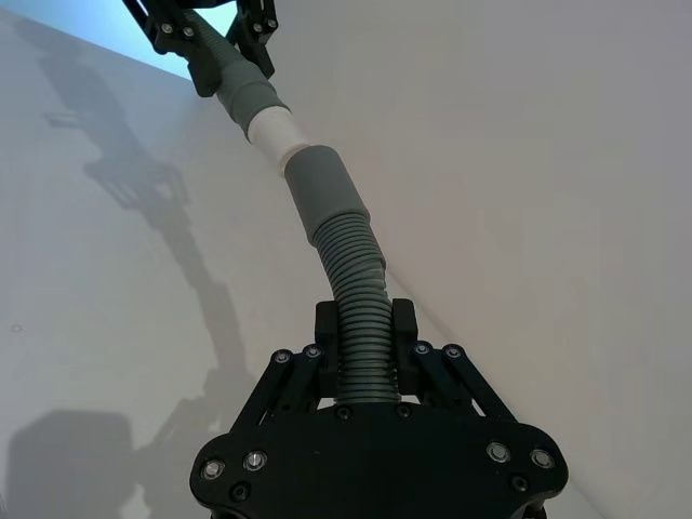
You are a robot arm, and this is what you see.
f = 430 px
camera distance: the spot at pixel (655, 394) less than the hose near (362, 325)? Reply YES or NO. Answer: NO
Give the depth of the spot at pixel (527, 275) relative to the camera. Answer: 47.7 cm
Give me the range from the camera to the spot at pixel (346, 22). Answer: 60.8 cm
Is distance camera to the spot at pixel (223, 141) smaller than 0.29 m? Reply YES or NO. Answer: NO
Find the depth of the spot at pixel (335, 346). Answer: 15.1 cm
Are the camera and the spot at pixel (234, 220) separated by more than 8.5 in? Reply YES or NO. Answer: YES
